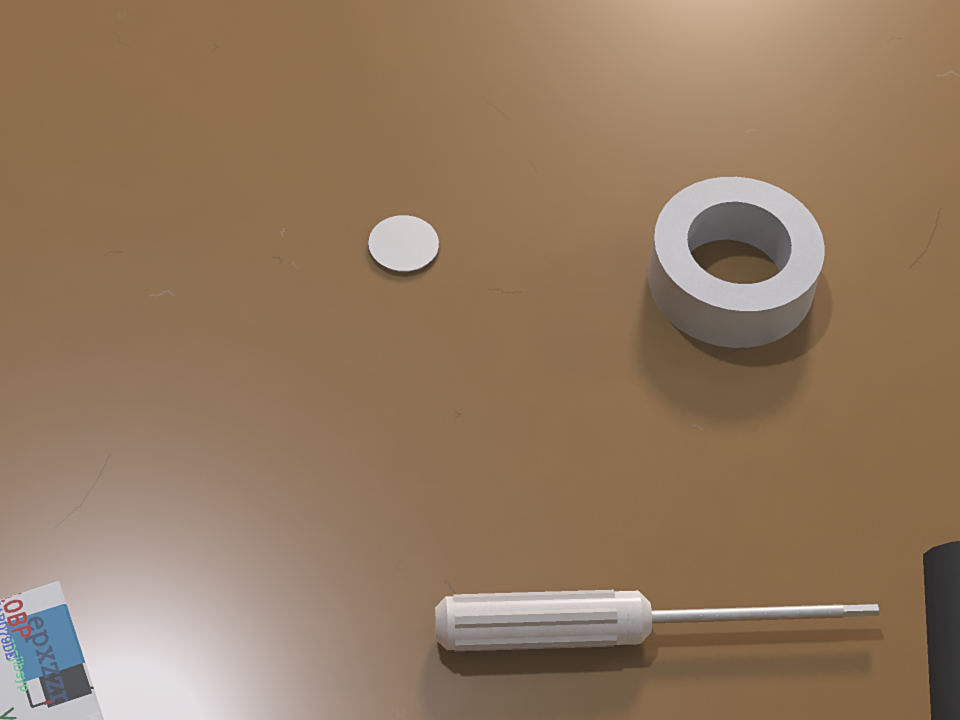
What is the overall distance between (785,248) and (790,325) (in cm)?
2.5

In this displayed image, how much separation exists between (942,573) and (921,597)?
0.527 ft

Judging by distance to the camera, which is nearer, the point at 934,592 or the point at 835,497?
the point at 934,592

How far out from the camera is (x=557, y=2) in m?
0.715

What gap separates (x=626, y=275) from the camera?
0.649 m

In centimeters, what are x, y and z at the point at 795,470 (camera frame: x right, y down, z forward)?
(9.3, 3.2, 61.0)

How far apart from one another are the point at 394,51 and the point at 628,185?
9.5 centimetres

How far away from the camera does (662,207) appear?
665mm

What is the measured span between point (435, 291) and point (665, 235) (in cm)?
7.3

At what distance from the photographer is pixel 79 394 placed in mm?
616

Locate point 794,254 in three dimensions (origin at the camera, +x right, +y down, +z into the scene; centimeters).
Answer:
(9.6, -3.2, 63.2)

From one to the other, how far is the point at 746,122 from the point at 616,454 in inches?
5.49

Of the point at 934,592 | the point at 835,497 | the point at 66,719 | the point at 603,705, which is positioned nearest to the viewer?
the point at 934,592

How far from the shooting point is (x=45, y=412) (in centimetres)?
61.2

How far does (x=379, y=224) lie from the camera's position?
2.146ft

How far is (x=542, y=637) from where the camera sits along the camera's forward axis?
0.564 metres

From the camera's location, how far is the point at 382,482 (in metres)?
0.602

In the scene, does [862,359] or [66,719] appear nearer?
[66,719]

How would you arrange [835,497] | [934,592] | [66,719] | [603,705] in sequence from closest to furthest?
[934,592]
[66,719]
[603,705]
[835,497]

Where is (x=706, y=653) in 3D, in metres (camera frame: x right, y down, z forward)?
(0.063, 0.081, 0.575)

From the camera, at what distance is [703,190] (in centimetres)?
64.5

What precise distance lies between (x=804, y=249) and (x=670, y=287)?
1.70 inches

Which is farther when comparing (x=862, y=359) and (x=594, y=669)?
(x=862, y=359)
